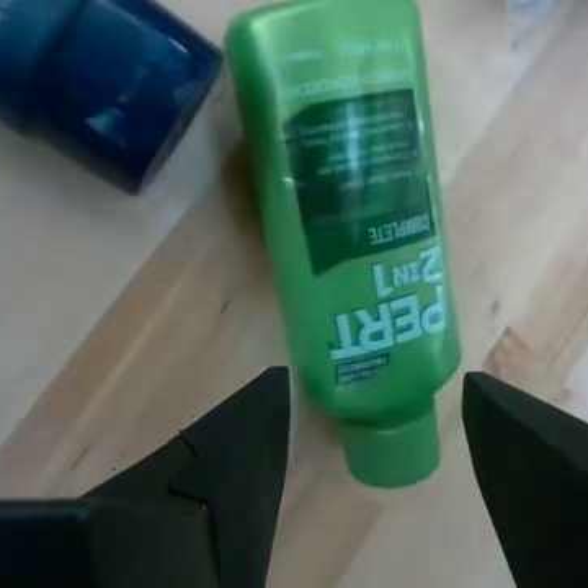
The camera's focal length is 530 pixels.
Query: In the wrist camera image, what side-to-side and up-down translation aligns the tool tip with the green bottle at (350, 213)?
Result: 0.6 cm to the left / 3.7 cm up.
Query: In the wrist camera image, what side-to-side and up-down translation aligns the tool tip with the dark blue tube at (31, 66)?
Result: 5.2 cm to the left / 6.1 cm up.
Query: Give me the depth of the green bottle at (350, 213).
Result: 9.5 cm.
